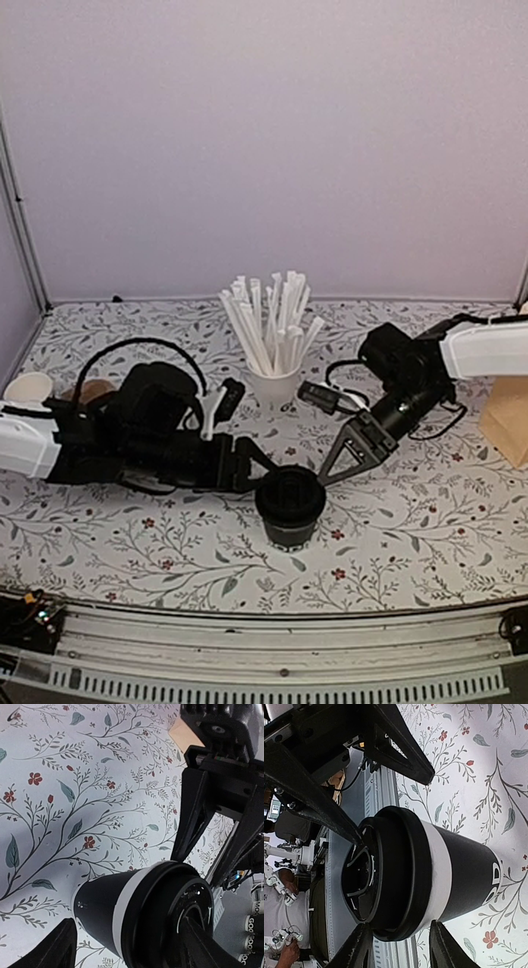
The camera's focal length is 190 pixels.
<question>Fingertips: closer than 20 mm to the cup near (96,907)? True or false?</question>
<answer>false</answer>
